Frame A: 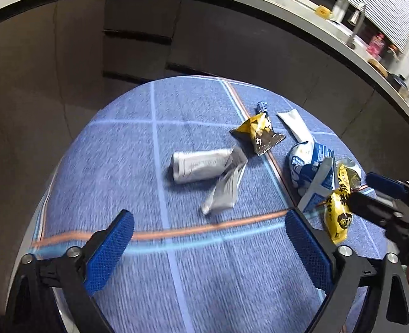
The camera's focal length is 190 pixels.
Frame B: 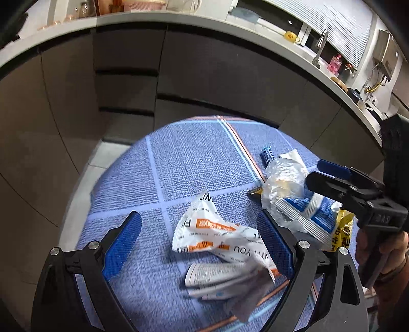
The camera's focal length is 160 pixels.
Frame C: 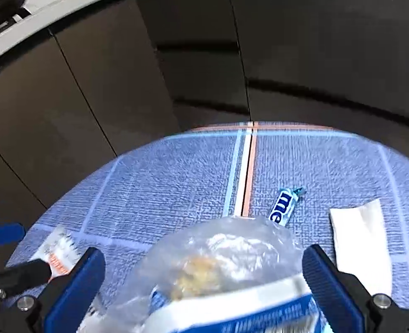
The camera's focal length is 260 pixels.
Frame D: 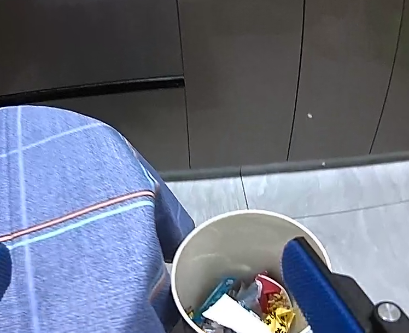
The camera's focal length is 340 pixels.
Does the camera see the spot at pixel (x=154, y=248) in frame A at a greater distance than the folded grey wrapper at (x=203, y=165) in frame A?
no
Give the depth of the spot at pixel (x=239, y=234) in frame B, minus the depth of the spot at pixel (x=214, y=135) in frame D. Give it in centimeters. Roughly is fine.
-91 centimeters
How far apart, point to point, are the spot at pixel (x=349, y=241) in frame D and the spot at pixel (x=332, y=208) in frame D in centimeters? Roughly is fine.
14 centimeters
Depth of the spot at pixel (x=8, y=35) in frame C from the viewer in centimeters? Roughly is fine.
43 centimeters
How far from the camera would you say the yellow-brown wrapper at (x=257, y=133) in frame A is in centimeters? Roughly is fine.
25 centimeters
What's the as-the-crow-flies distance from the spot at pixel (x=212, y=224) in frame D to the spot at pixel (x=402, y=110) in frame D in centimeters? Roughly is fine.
96 centimeters
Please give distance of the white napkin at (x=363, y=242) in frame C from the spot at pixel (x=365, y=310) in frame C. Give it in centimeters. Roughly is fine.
13 centimeters
